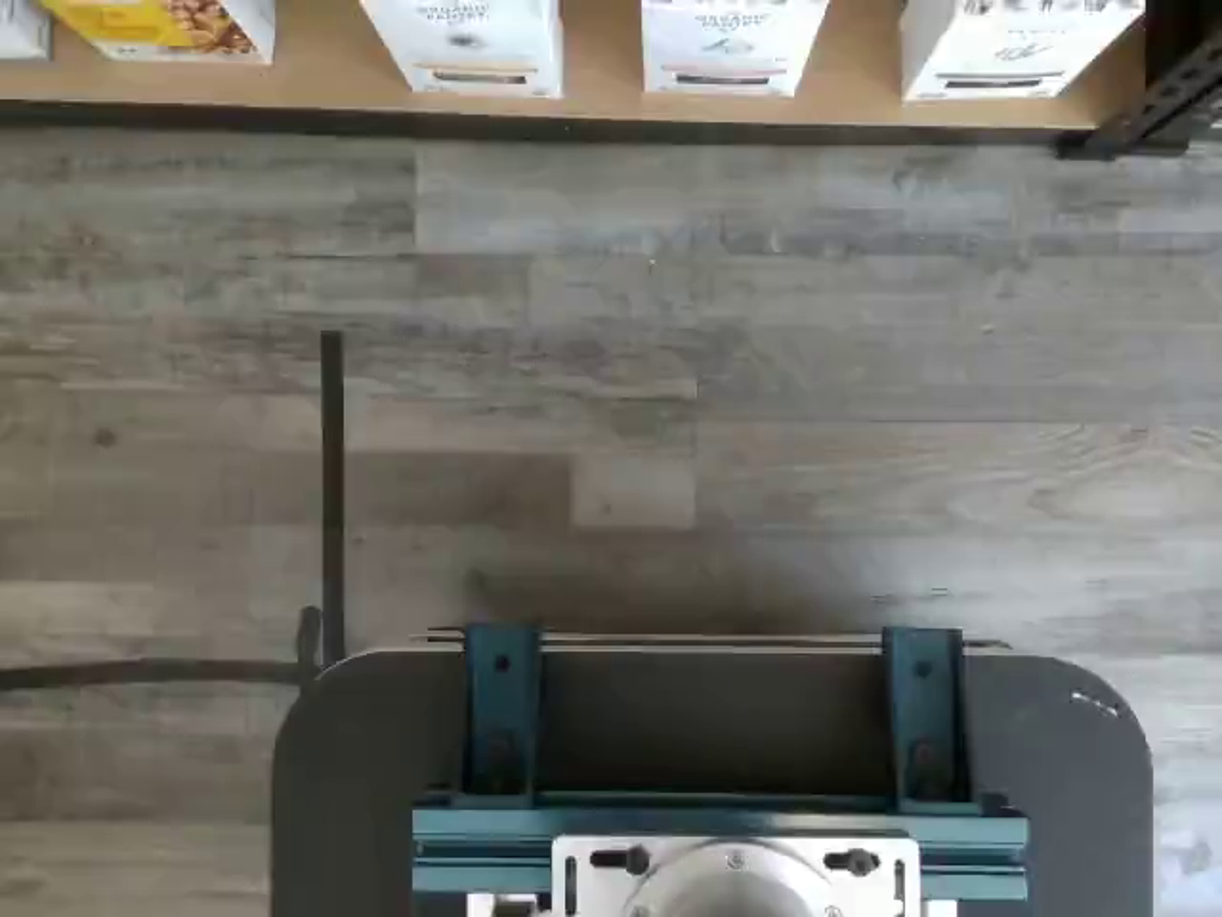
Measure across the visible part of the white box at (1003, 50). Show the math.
Actual size ~ 14.7 cm
Edge pixels: (902, 50), (1102, 50)
Size in the image = 1102 - 902 = 200 px
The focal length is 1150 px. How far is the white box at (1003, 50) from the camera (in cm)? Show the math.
Distance from the camera = focal length * actual size / size in the image = 1150 * 14.7 / 200 = 84.5 cm
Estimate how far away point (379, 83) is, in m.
0.932
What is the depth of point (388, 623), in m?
1.001
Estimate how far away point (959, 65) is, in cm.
83.4
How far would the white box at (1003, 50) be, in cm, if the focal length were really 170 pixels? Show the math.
Distance from the camera = focal length * actual size / size in the image = 170 * 14.7 / 200 = 12.5 cm
